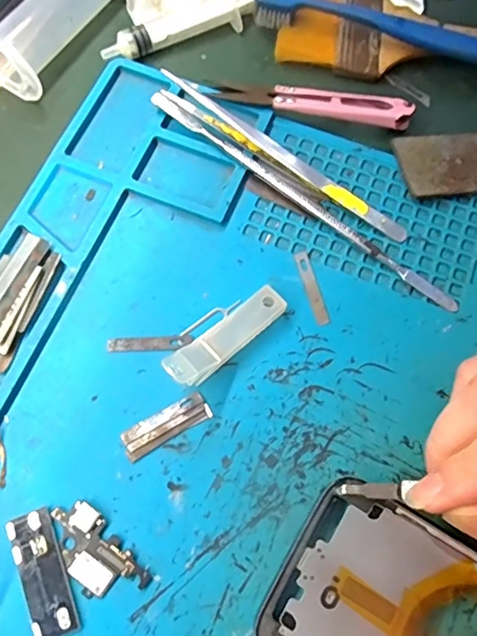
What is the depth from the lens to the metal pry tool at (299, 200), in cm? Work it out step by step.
Opposite edges: (155, 92), (457, 308)
Physical span across the view ~ 17.2 cm
Apparent span = sqrt((457 - 155)**2 + (308 - 92)**2) = 371 px
Focal length ~ 520 px
Depth = focal length * physical span / apparent span = 520 * 17.2 / 371 = 24.1 cm
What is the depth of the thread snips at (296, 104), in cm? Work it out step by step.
Opposite edges: (204, 88), (410, 123)
Physical span across the view ~ 10.4 cm
Apparent span = sqrt((410 - 204)**2 + (123 - 88)**2) = 209 px
Depth = focal length * physical span / apparent span = 520 * 10.4 / 209 = 25.9 cm
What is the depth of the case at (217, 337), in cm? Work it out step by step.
Opposite edges: (172, 379), (283, 297)
Physical span across the view ~ 5.6 cm
Apparent span = sqrt((283 - 172)**2 + (379 - 297)**2) = 138 px
Depth = focal length * physical span / apparent span = 520 * 5.6 / 138 = 21.1 cm
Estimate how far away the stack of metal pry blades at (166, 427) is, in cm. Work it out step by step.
Opposite edges: (125, 450), (205, 402)
Physical span across the view ~ 3.7 cm
Apparent span = sqrt((205 - 125)**2 + (450 - 402)**2) = 93 px
Depth = focal length * physical span / apparent span = 520 * 3.7 / 93 = 20.7 cm
